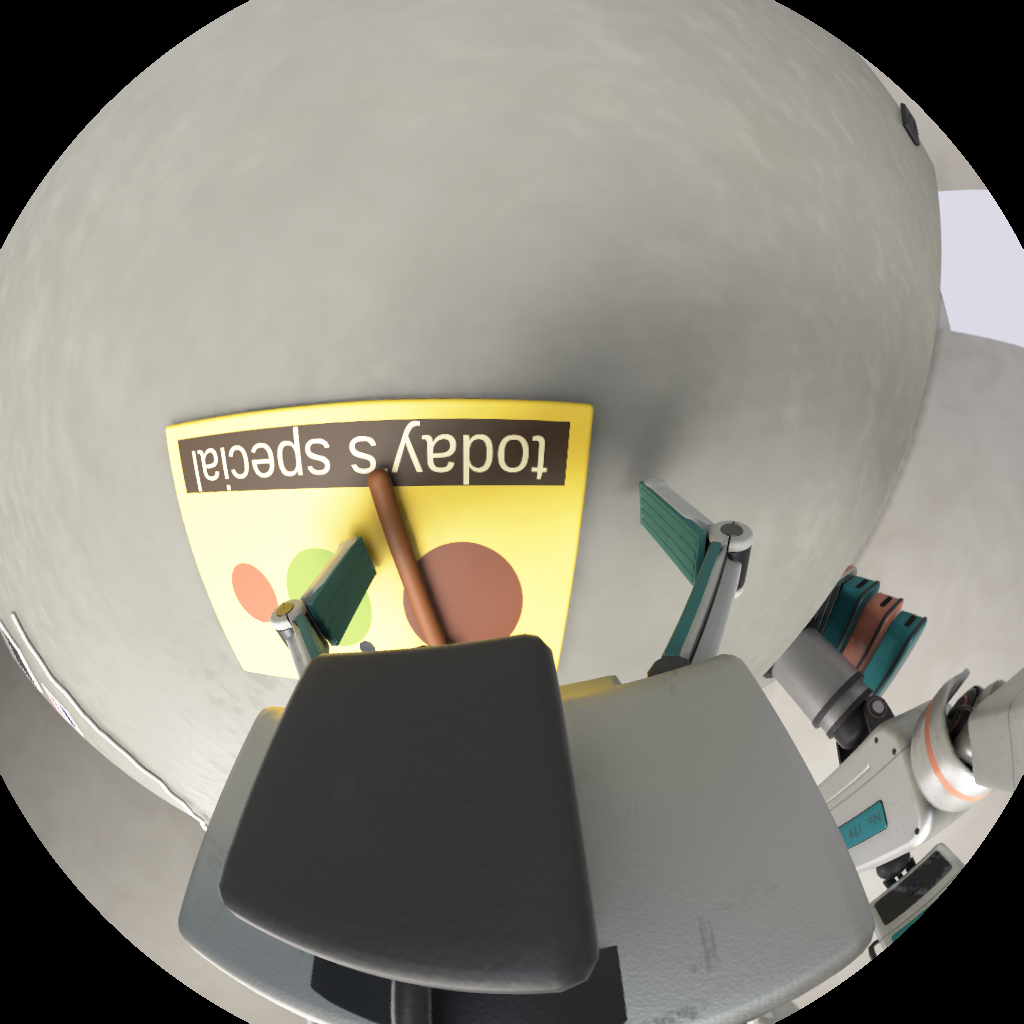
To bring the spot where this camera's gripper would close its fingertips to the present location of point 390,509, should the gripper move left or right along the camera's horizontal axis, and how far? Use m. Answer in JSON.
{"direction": "left", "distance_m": 0.054}

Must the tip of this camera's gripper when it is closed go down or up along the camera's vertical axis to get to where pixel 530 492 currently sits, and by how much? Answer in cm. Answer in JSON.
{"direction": "up", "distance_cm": 1.9}

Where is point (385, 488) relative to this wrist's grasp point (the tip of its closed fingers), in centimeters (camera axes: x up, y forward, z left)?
(2.0, -1.3, 5.5)

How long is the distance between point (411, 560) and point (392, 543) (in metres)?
0.014

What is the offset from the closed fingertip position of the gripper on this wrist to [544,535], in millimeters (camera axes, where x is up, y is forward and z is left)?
(-4, 20, -24)

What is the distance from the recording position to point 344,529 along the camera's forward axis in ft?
0.573

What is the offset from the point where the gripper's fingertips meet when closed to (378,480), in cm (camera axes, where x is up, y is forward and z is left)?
(2.4, -1.6, 5.8)

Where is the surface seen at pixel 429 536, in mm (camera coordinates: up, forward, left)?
(-13, 183, 44)

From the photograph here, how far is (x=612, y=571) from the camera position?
0.708 feet

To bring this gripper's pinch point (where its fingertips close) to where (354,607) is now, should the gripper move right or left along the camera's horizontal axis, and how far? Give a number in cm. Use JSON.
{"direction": "left", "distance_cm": 6.8}

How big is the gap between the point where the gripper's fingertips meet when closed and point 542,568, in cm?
4.4

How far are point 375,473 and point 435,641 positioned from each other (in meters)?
0.105

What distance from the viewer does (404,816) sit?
0.018m

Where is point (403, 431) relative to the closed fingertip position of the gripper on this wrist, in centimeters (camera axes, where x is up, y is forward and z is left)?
(4.8, -1.2, 4.7)

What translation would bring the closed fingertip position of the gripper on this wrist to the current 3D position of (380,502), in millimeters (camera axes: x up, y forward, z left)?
(14, -12, 58)

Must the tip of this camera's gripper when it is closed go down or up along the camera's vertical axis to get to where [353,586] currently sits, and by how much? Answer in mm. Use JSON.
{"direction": "down", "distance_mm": 27}

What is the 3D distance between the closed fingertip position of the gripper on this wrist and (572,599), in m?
0.081

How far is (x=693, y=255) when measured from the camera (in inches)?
5.70

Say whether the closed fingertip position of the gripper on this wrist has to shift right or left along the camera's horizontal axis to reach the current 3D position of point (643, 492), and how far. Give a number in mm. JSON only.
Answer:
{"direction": "right", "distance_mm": 69}
